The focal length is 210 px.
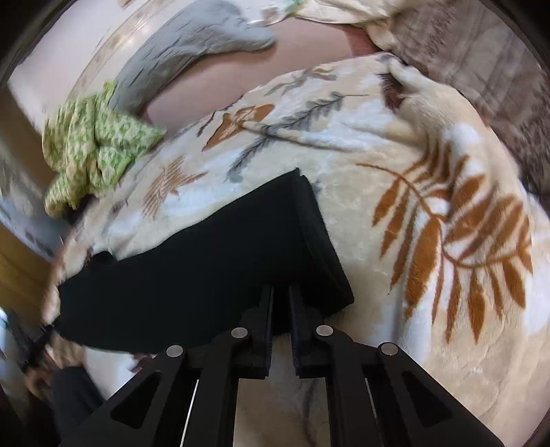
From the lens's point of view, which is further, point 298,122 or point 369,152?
point 298,122

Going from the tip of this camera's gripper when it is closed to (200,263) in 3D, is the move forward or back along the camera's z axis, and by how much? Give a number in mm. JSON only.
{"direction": "forward", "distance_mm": 22}

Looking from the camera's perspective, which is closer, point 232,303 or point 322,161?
point 232,303

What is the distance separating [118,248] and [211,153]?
0.718 ft

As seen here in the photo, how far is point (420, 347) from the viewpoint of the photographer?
0.254 ft

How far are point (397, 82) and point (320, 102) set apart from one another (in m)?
0.125

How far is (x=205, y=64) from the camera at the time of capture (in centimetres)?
40.8

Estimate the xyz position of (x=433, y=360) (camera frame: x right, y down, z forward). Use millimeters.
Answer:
(78, 63, 73)

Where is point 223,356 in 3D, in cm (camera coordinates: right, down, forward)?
(-2.0, 4.1, 6.3)

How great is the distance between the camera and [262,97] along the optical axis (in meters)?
0.370

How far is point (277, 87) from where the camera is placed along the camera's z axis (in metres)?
0.367

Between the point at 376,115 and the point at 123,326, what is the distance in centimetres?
34.3

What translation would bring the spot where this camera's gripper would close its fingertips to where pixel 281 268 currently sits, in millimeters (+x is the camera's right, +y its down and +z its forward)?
(0, -18, -5)

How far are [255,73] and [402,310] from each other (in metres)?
0.587

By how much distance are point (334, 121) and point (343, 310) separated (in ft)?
0.692

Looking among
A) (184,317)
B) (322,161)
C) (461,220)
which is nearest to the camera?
(461,220)

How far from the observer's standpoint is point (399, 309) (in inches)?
3.67

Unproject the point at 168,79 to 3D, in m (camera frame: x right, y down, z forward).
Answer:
(-0.324, -0.458, 0.425)

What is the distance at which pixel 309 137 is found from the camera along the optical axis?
205 mm

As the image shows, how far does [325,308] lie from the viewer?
0.368 ft

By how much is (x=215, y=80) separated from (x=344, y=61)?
0.341 metres

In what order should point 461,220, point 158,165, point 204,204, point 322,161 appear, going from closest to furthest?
point 461,220 → point 322,161 → point 204,204 → point 158,165

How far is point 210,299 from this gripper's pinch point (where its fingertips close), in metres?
0.049

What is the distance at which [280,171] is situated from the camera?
0.206 meters

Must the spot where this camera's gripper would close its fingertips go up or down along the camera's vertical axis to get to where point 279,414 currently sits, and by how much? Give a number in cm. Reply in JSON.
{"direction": "down", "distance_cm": 6.4}

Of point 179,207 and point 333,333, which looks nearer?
point 333,333

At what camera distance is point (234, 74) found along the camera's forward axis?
17.01 inches
